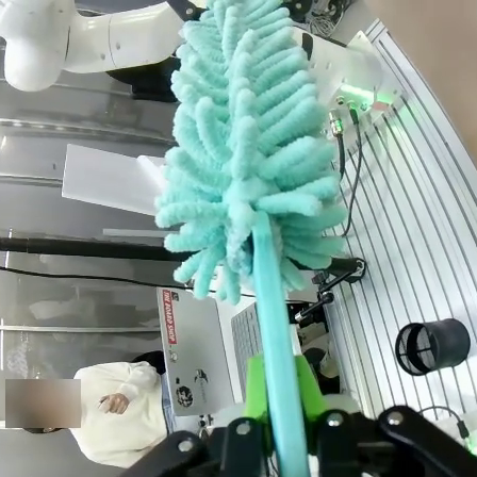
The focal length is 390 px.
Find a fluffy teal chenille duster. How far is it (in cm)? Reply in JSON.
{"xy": [253, 153], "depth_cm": 14.0}
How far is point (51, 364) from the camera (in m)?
2.403
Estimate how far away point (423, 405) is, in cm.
56.3
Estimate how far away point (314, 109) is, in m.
0.146
